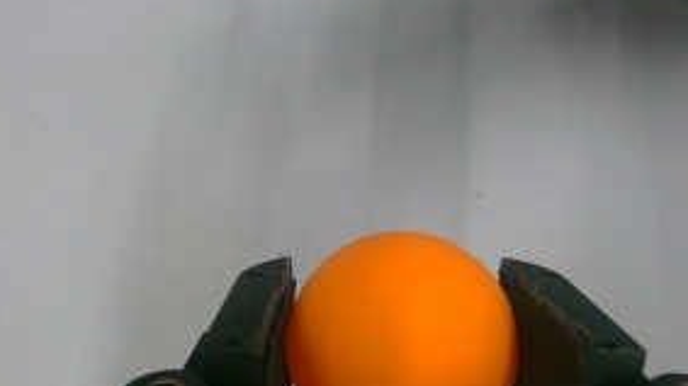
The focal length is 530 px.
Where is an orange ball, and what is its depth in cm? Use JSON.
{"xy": [402, 345], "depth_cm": 6.9}
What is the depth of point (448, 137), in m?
0.23
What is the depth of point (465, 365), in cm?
7.0
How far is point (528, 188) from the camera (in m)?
0.22
